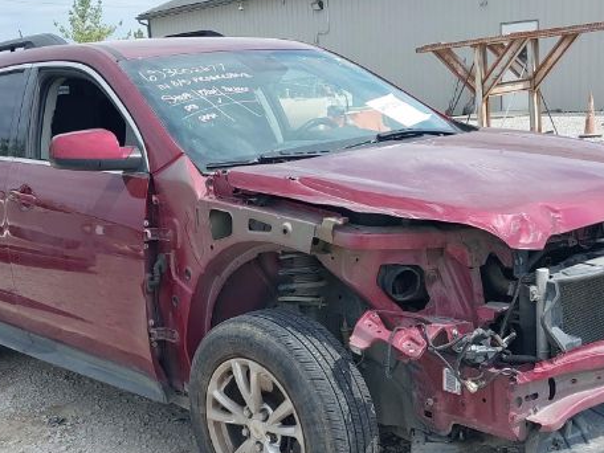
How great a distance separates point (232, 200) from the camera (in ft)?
11.6

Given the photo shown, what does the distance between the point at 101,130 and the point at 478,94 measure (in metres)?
13.1

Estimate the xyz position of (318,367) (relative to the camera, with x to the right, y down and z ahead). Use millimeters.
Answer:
(58, 497, 3161)

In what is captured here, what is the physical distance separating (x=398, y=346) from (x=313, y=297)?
617 mm

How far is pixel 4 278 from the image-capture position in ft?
15.7

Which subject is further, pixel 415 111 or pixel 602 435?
pixel 415 111

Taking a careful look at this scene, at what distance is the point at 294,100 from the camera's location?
14.4 ft

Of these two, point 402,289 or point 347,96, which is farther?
point 347,96

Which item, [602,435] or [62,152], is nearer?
[602,435]

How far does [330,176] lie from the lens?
3.36 meters

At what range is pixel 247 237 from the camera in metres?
3.43

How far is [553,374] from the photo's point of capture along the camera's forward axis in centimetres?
300

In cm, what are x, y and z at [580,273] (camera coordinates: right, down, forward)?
(93, 16, 307)

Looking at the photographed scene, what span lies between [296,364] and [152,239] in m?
0.97

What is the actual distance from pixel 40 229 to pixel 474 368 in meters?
2.39

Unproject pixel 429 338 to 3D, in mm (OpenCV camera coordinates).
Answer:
(418, 367, 2961)

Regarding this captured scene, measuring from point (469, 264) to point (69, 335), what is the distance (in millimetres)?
2211

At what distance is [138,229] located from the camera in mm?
3811

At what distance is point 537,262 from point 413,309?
45 centimetres

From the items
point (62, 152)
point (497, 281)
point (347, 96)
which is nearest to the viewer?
point (497, 281)

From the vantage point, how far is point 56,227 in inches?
168

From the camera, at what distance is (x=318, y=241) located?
10.5 ft

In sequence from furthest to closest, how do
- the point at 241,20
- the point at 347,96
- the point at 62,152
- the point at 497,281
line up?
the point at 241,20, the point at 347,96, the point at 62,152, the point at 497,281
